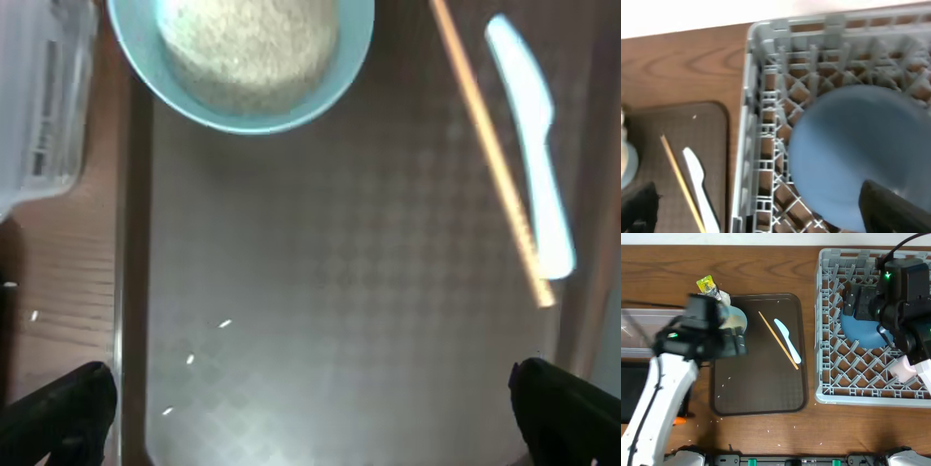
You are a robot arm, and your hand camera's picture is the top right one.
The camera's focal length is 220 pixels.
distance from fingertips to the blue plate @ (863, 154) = 0.196 m
